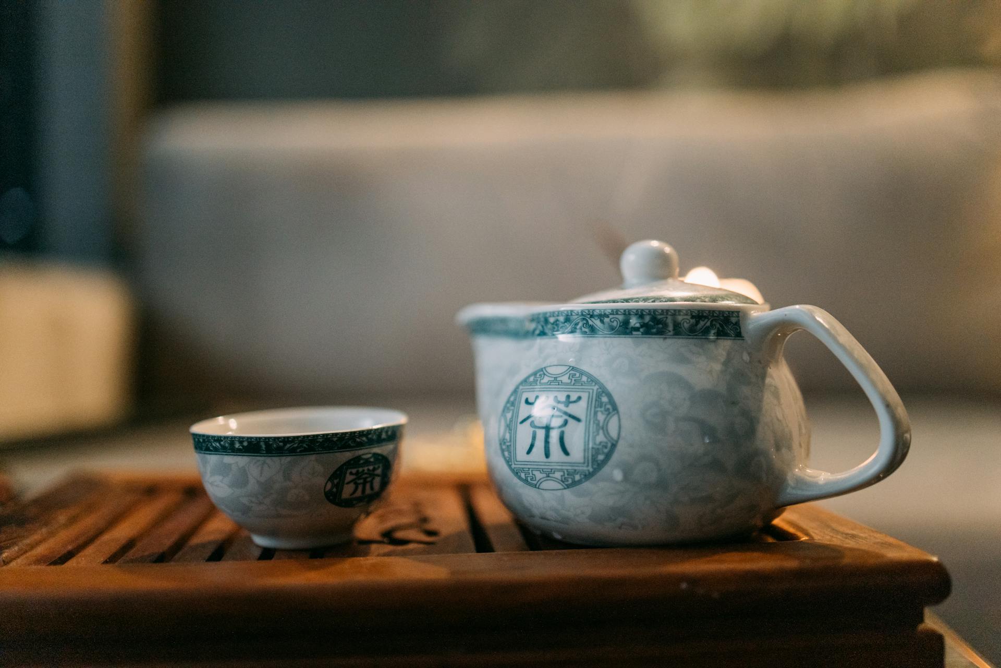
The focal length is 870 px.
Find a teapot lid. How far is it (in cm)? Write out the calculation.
Pixel: (659, 279)
Edge pixels: (573, 299), (759, 301)
Size in pixels = √((759 − 573)² + (301 − 299)²) = 186 px
Physical size ≈ 6.8 cm
Distance from the camera = focal length × physical size ÷ size in pixels = 870 × 6.8 ÷ 186 = 31.8 cm
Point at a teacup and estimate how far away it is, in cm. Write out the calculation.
Pixel: (298, 469)
Edge pixels: (202, 479), (394, 461)
Size in pixels = √((394 − 202)² + (479 − 461)²) = 193 px
Physical size ≈ 6.7 cm
Distance from the camera = focal length × physical size ÷ size in pixels = 870 × 6.7 ÷ 193 = 30.2 cm
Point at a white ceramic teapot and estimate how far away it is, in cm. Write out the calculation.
Pixel: (658, 409)
Edge pixels: (477, 397), (906, 426)
Size in pixels = √((906 − 477)² + (426 − 397)²) = 430 px
Physical size ≈ 14.1 cm
Distance from the camera = focal length × physical size ÷ size in pixels = 870 × 14.1 ÷ 430 = 28.5 cm
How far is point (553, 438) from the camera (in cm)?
28.8
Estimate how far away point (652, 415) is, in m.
0.279
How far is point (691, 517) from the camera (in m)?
0.280
